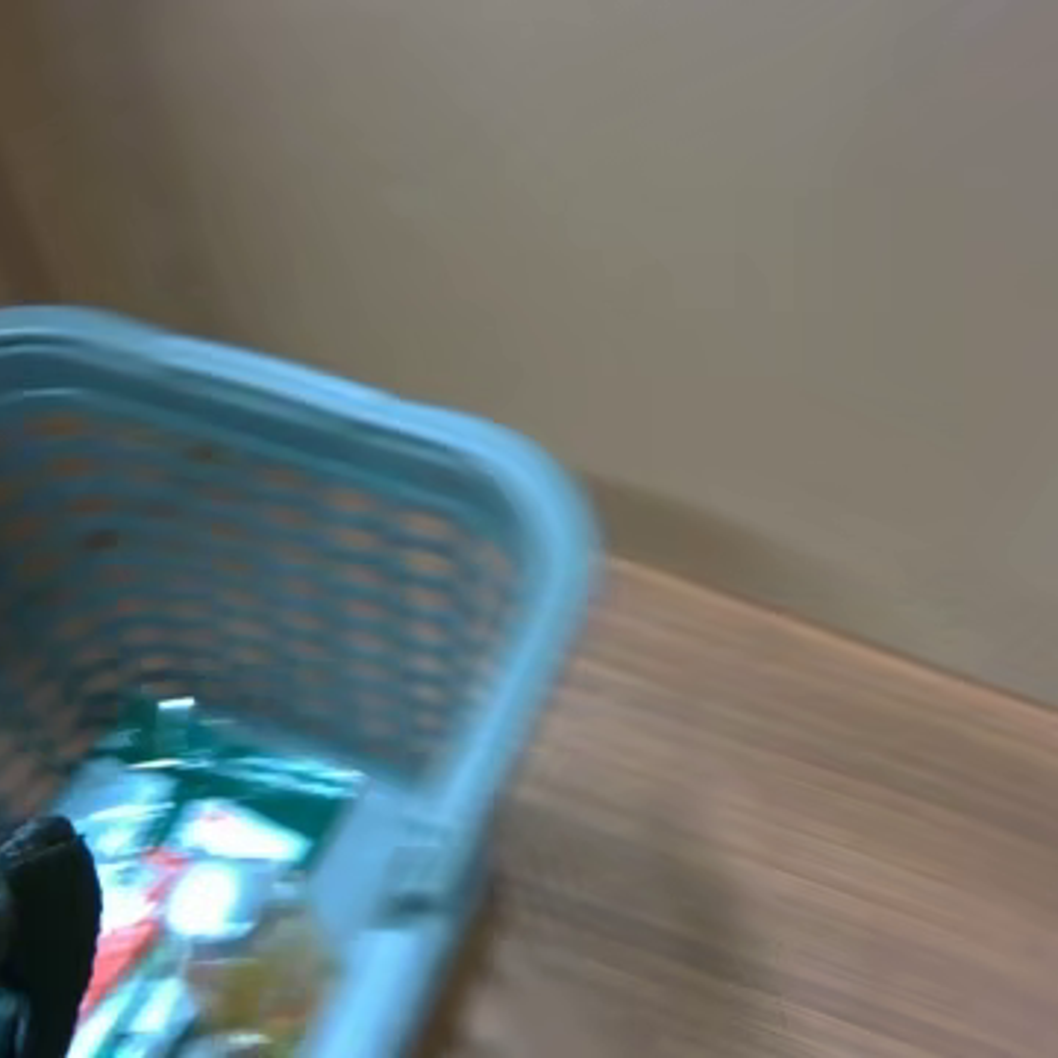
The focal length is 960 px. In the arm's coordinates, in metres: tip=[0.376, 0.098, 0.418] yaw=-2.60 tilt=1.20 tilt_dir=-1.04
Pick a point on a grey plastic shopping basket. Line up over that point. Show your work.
Grey plastic shopping basket: pixel (74, 512)
Going straight down, the gripper lands: below the image
Offset right in the image: about -0.223 m
Offset up in the image: about 0.256 m
Image right, in the arm's axes = (cos(yaw), sin(yaw)) = (cos(-2.60), sin(-2.60)) = (-0.857, -0.516)
Image up, in the arm's axes = (-sin(yaw), cos(yaw)) = (0.516, -0.857)
Move = offset right * image right + offset up * image up = -0.223 * (-0.857, -0.516) + 0.256 * (0.516, -0.857) = (0.323, -0.104) m
Target = tip + move = (0.376, 0.098) + (0.323, -0.104) = (0.699, -0.006) m
Length of the move = sqrt(0.323^2 + (-0.104)^2) = 0.339 m
Lined up before the move (within 0.02 m)? 0.339 >= 0.02, so no
